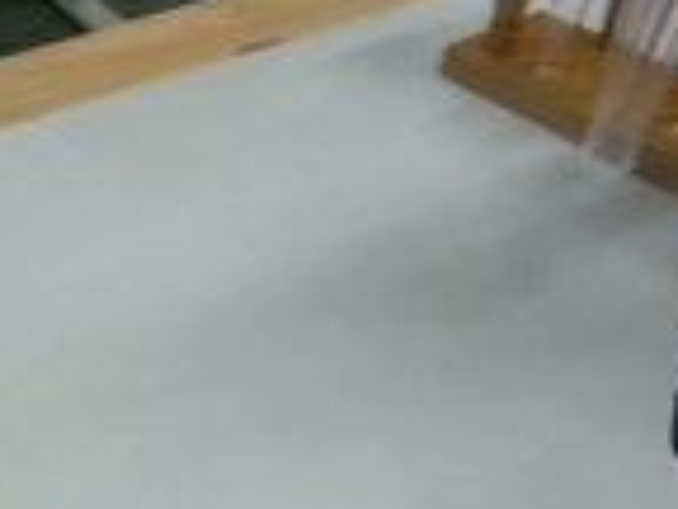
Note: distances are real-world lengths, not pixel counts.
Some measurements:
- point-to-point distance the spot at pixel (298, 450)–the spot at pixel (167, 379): 4.7 cm.
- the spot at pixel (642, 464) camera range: 31.8 cm.
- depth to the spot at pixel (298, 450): 30.4 cm.
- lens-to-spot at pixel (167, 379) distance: 31.9 cm.
